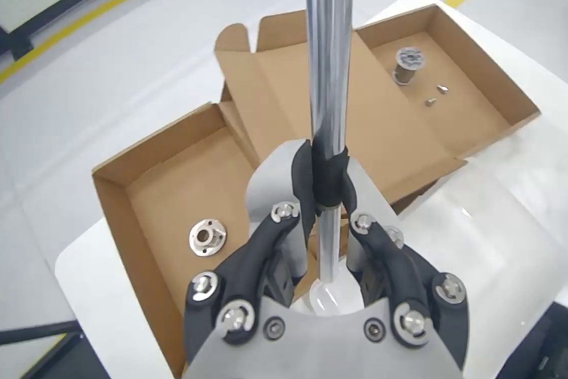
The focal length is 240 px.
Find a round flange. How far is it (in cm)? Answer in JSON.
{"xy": [208, 237], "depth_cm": 38.2}
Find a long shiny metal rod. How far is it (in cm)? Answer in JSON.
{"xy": [329, 20], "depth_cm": 8.6}
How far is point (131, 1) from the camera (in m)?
1.39
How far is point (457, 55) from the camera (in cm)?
50.8
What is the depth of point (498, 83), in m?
0.45
